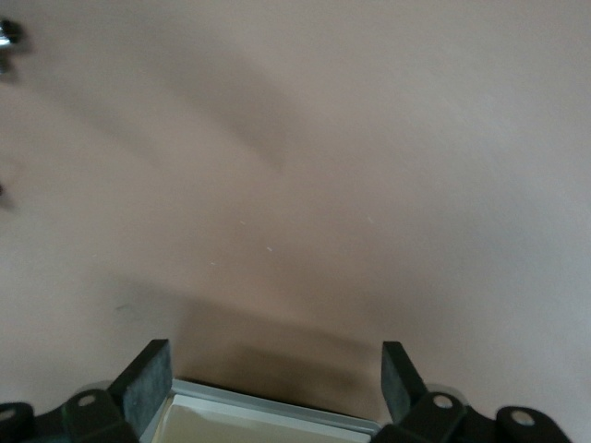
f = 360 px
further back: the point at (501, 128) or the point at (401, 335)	point at (401, 335)
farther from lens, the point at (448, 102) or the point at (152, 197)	point at (152, 197)
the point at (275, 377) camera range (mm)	427
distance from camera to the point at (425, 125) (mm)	268
